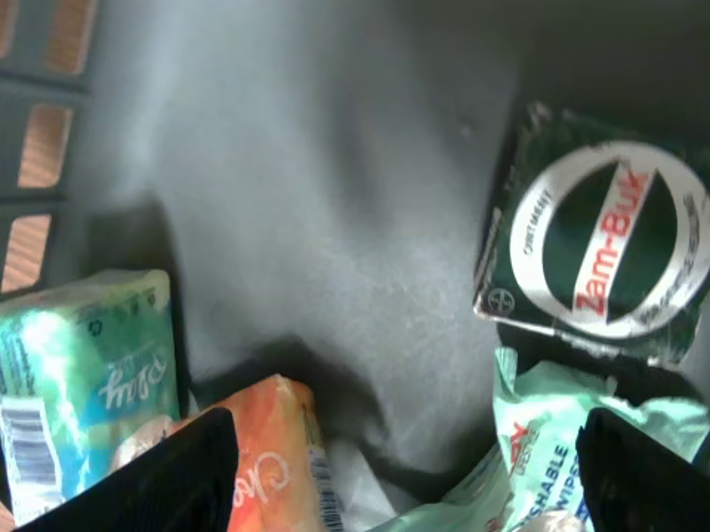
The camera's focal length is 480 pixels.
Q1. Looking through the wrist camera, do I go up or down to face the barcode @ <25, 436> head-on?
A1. Down

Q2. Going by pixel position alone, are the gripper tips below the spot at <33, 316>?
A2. Yes

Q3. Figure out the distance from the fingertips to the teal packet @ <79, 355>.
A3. Roughly 10.1cm

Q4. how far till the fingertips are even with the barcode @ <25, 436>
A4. Roughly 3.2cm

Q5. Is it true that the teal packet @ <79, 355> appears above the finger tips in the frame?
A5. Yes

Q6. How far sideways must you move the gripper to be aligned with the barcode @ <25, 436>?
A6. Left: 10.9cm

